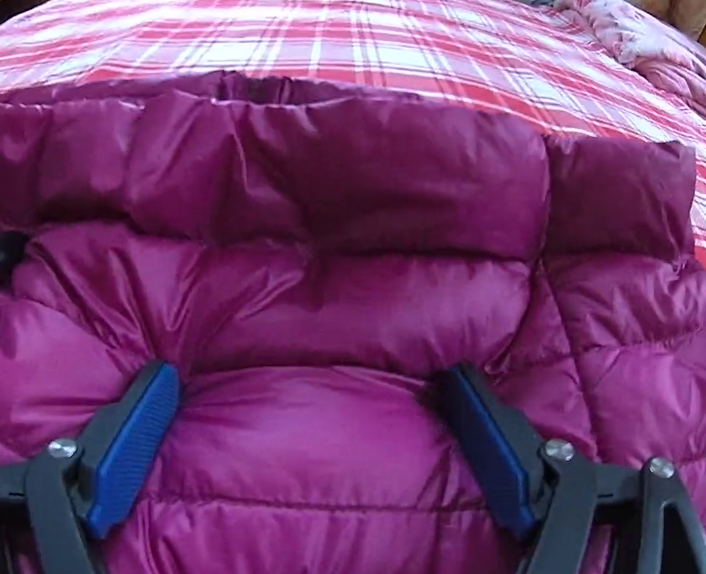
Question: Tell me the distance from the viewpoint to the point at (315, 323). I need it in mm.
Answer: Maybe 112 millimeters.

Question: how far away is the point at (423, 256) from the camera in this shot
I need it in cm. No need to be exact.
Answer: The camera is 13 centimeters from the point at (423, 256).

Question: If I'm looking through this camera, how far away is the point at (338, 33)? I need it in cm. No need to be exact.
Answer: The camera is 37 centimeters from the point at (338, 33).

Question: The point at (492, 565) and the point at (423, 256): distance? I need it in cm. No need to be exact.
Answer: About 9 centimeters.

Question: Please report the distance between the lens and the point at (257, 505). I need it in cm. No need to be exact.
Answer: The point at (257, 505) sits about 8 centimeters away.

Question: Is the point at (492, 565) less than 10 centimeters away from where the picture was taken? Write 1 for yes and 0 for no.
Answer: 1

